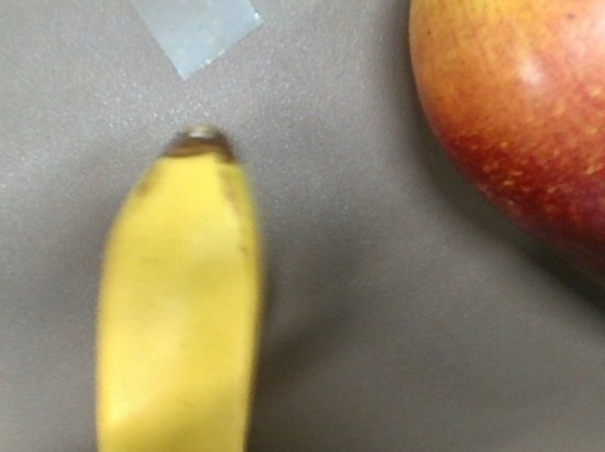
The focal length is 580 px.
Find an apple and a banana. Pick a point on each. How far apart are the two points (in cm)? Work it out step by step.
Apple: pixel (553, 38), depth ≈ 9.9 cm
Banana: pixel (181, 287), depth ≈ 11.7 cm
Difference across the image ≈ 7.8 cm
Depth difference = 11.7 − 9.9 = 1.8 cm
Distance = √(difference across the image² + depth difference²) = √(7.8² + 1.8²) = 8.0 cm
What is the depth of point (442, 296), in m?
0.153
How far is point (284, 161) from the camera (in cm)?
14.4
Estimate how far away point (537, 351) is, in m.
0.158
